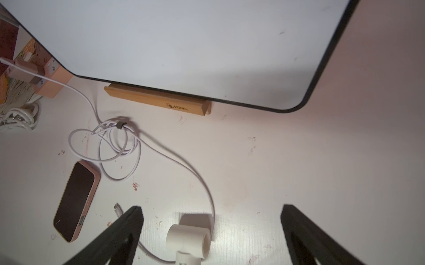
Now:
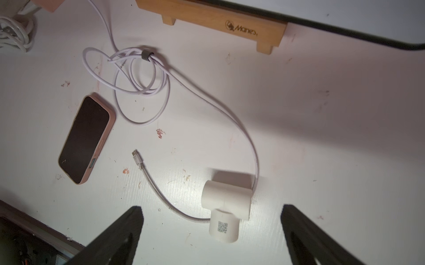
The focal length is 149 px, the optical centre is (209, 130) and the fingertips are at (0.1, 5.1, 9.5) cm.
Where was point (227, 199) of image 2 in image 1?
[185, 240]
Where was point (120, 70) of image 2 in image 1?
[102, 139]
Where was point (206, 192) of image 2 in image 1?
[170, 236]
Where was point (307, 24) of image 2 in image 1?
[218, 101]
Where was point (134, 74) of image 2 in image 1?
[113, 139]
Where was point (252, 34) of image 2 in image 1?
[184, 110]
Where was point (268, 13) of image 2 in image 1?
[192, 96]
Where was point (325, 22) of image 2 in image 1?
[228, 99]
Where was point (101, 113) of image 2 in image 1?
[88, 175]
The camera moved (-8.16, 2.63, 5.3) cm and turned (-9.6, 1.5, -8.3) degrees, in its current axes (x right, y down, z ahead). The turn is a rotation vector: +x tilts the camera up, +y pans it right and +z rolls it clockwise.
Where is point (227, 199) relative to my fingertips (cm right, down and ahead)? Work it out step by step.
Match in image 1: (185, 240)
Lens distortion: small
With the camera's turn undone = (185, 240) rotated by (9.6, -1.5, 8.3) degrees = (171, 202)
Disparity in x = 171 - 227 = -56 px
Pixels from centre = 171 - 209 = -38 px
Depth = (focal length × move right - pixels from centre × move ahead) / disparity = (149 × (-8.16) - (-38) × 5.3) / (-56) = (-1215.84 - (-201.4)) / (-56) = -1014.44 / (-56) = 18.1 cm
Right of the camera ≈ 2.2 cm
Down from the camera ≈ 7.9 cm
Offset = (right, down, depth) - fingertips = (2.2, 7.9, 18.1) - (0.1, 5.1, 9.5) = (2.1, 2.8, 8.6) cm
Between the fingers? no
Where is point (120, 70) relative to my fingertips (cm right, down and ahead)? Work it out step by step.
Match in image 1: (102, 139)
Lens distortion: small, but non-square pixels can throw off triangulation
Depth ≈ 25.4 cm
Right of the camera ≈ -15.2 cm
Down from the camera ≈ -9.4 cm
Offset = (right, down, depth) - fingertips = (-15.2, -9.4, 25.4) - (0.1, 5.1, 9.5) = (-15.3, -14.5, 15.9) cm
Between the fingers? no
